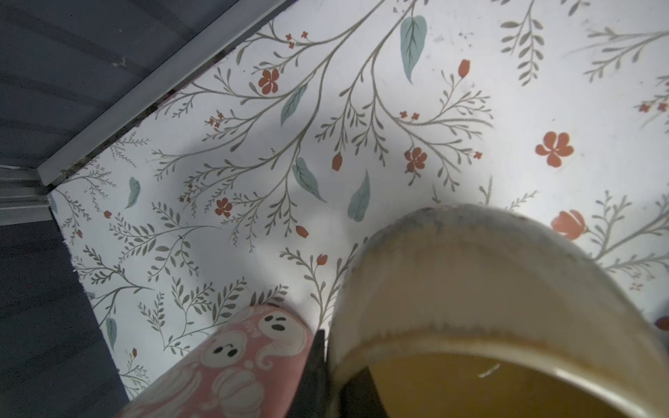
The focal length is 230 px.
(1) Depth of the surface at (200, 188) from the viewer in metres?
Solution: 0.18
(2) Do you think the surface at (606, 121) or the surface at (154, 244) is closer to the camera?
Solution: surface at (606, 121)
(3) Report the depth value at the surface at (226, 189). Measure in metres.
Solution: 0.18
(4) Estimate the distance from the camera to the surface at (282, 278). Measure in metres.
Solution: 0.17
(5) quick check: the surface at (200, 402) or the surface at (561, 39) closer to cam?
Solution: surface at (200, 402)
(6) In the actual world, the surface at (282, 278) is how far from the surface at (154, 244) in metres?
Solution: 0.12
(7) Give an estimate of the distance between the surface at (200, 402) and the surface at (561, 39). Measure in metres.
Solution: 0.23
(8) So how far is the surface at (200, 188) from the surface at (606, 121) in metres?
Solution: 0.25
